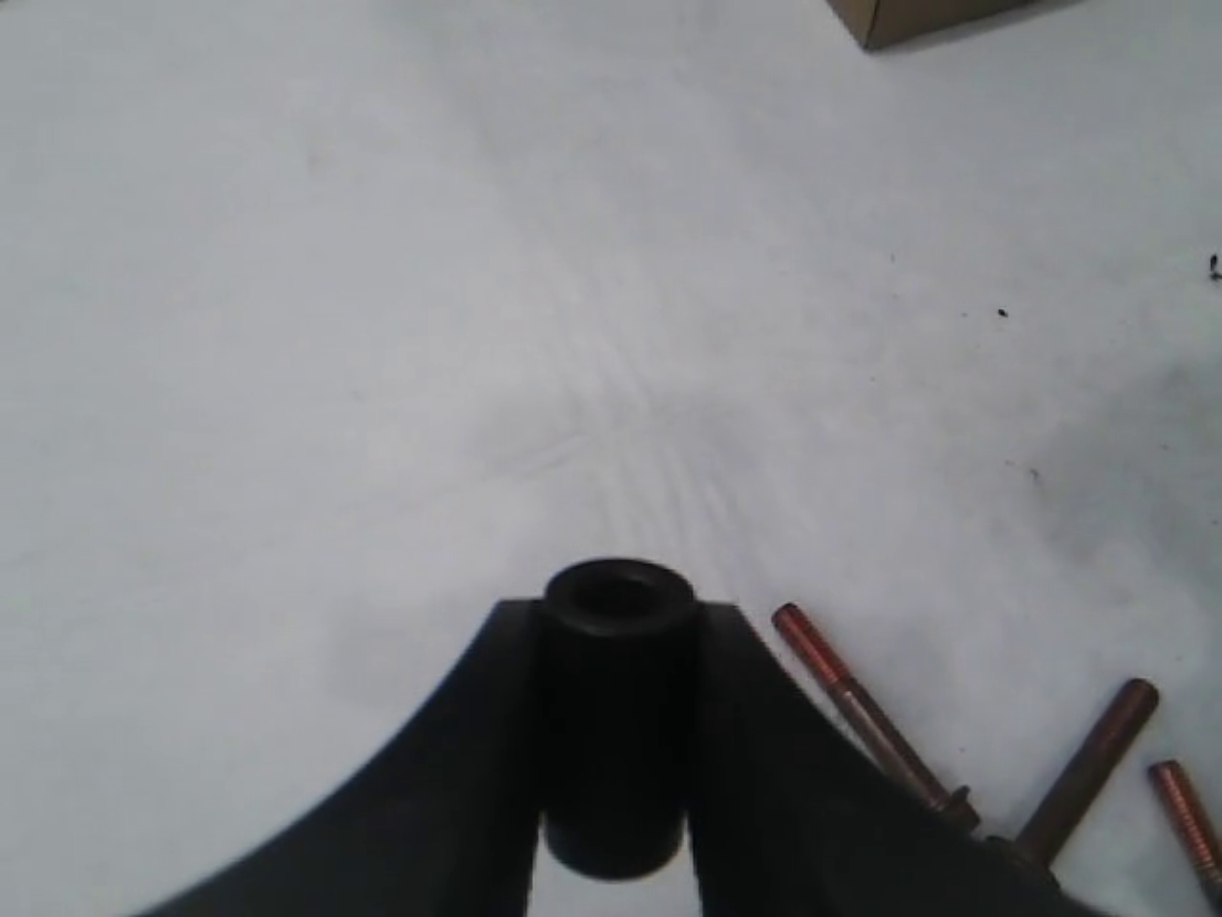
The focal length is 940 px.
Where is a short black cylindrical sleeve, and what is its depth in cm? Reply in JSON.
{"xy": [615, 755], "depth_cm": 10.7}
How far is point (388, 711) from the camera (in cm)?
27.3
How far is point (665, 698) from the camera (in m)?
0.105
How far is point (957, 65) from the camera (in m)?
0.390
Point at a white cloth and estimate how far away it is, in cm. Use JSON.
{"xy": [382, 285], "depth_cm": 34.4}
